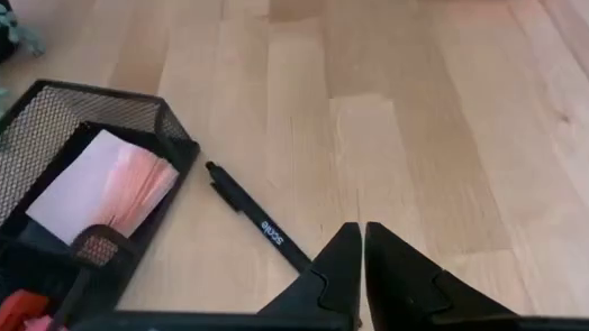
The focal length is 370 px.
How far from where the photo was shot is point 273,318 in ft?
0.116

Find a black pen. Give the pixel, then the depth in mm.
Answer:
(257,213), 223 mm

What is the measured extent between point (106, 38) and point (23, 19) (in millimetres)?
114

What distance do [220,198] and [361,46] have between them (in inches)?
6.68

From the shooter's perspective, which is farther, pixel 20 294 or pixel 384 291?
pixel 20 294

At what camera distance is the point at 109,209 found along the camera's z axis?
8.81 inches

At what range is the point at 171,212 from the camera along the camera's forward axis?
0.244 metres

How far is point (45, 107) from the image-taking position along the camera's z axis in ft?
0.858

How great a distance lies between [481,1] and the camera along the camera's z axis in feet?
1.020

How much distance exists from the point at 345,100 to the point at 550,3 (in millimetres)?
200

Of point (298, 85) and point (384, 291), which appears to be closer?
point (384, 291)

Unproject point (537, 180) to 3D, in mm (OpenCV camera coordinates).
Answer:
(150, 9, 213)

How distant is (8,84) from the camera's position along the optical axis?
1.130ft

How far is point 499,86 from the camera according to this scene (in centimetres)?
25.6

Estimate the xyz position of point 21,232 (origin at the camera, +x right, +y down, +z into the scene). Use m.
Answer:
(-0.176, 0.044, 0.244)

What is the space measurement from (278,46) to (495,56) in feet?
0.577

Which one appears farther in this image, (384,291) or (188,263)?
(188,263)

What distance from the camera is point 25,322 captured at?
0.206 meters
